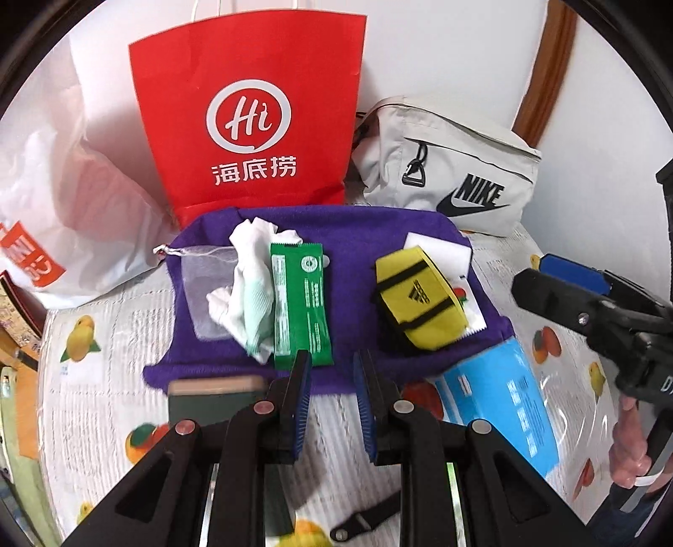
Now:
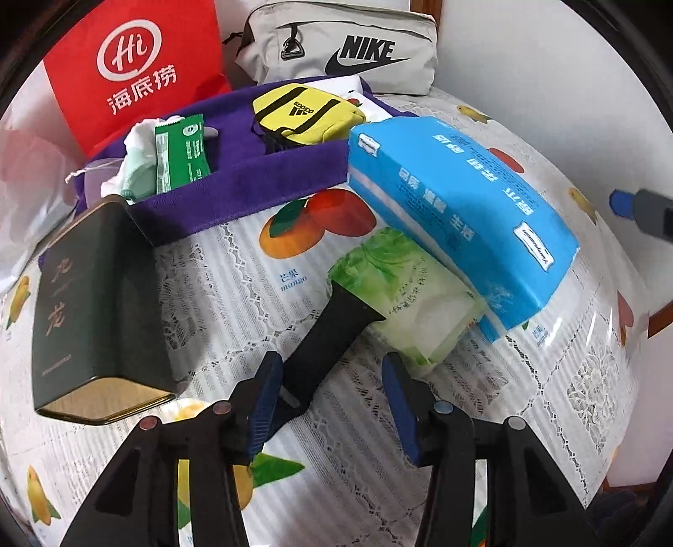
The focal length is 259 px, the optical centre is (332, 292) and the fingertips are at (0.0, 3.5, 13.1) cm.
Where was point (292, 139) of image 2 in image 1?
[408, 336]
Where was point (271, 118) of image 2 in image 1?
[392, 295]
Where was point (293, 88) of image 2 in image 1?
[416, 259]
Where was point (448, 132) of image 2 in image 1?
[518, 375]
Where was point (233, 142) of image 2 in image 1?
[345, 285]
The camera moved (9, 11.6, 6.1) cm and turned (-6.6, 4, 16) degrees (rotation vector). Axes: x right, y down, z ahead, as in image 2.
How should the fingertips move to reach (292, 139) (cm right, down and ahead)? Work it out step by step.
Match in image 1: (408, 336)
Lens distortion: too large to triangulate
Depth ≈ 17.7 cm
Right of the camera ≈ -3.2 cm
Down from the camera ≈ -12.1 cm
Offset = (right, down, depth) − fingertips = (-3.2, -12.1, 17.7) − (0.0, 3.5, 13.1) = (-3.2, -15.6, 4.6) cm
Is that point where the fingertips would close? no
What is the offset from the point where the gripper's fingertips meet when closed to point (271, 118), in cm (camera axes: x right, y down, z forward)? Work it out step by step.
Match in image 1: (392, 295)
Lens distortion: too large to triangulate
Depth ≈ 18.9 cm
Right of the camera ≈ -5.4 cm
Down from the camera ≈ -15.5 cm
Offset = (right, down, depth) − fingertips = (-5.4, -15.5, 18.9) − (0.0, 3.5, 13.1) = (-5.4, -19.0, 5.8) cm
Is that point where the fingertips would close? no
